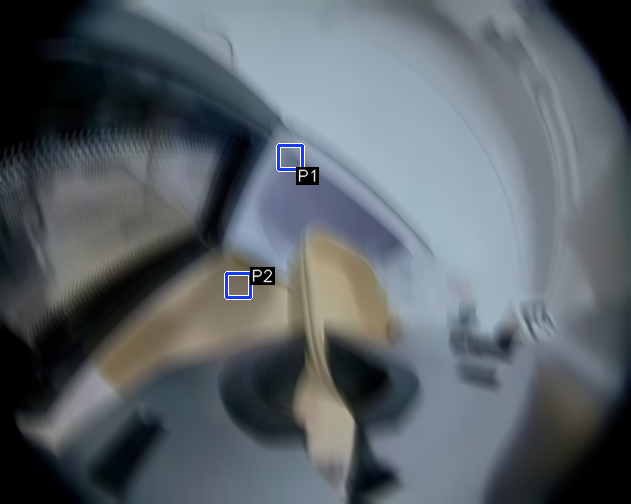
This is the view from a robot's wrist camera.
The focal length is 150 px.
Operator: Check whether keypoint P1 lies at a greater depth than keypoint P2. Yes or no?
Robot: No
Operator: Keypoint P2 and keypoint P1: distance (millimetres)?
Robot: About 238 mm
